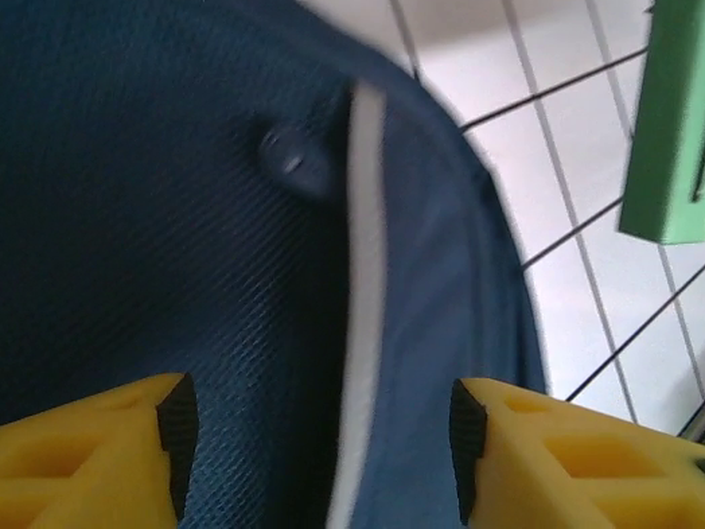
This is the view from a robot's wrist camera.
### Compute the left/right, up/down and forward/back components of the move to the backpack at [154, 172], in the hand frame. [mm] Roughly is fine.
Left: 42 millimetres, up: 21 millimetres and forward: 54 millimetres.

